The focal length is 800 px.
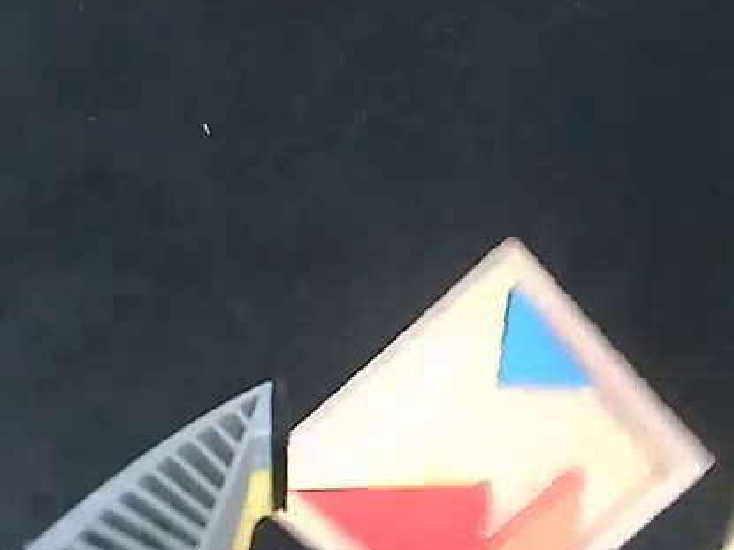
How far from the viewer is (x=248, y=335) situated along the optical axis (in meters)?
0.254

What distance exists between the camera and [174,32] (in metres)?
0.225

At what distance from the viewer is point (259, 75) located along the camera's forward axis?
0.233 metres

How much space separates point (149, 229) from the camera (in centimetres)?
23.8

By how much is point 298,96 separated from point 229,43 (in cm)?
2.5

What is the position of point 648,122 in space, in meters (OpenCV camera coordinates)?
(0.089, -0.048, 0.263)

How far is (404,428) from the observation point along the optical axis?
0.273 meters

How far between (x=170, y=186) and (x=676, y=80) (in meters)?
0.161

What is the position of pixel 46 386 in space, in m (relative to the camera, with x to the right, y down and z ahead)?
(-0.100, 0.035, 0.245)

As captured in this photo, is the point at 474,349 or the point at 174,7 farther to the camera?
the point at 474,349

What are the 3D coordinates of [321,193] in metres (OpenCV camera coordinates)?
(-0.014, -0.025, 0.246)

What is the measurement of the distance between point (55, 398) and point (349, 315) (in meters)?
0.096

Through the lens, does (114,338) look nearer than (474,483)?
Yes

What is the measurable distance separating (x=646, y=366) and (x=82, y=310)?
0.191 metres

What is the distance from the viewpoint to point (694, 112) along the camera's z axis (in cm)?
26.5

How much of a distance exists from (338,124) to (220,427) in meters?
0.144

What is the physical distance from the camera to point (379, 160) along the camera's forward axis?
0.247 meters

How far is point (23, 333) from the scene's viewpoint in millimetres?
239

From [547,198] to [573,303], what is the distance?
38 mm

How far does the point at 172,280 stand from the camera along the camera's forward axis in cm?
24.4
